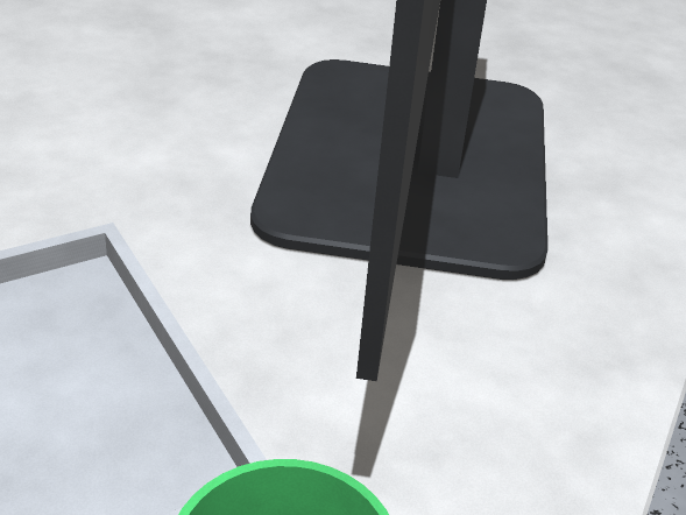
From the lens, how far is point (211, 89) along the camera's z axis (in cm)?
70.1

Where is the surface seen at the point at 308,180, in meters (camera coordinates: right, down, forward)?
(-0.021, -0.046, 0.602)

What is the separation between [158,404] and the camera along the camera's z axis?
46.2 centimetres

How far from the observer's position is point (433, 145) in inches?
23.77

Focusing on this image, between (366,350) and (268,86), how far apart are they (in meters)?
0.373

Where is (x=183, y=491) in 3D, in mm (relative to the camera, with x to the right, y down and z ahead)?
(-66, 97, 425)

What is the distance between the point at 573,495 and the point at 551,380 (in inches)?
2.78

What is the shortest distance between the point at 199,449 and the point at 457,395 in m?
0.124

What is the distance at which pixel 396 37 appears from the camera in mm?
299

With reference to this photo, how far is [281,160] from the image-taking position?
61.7 centimetres

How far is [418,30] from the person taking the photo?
0.296 meters

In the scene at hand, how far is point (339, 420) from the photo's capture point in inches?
18.36

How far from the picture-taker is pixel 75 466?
0.432m

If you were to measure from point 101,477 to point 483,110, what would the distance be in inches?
14.79

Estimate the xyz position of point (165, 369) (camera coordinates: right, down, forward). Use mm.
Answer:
(-83, 53, 480)

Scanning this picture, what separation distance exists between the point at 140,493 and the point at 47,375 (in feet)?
0.274

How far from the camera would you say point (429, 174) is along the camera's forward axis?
617 millimetres
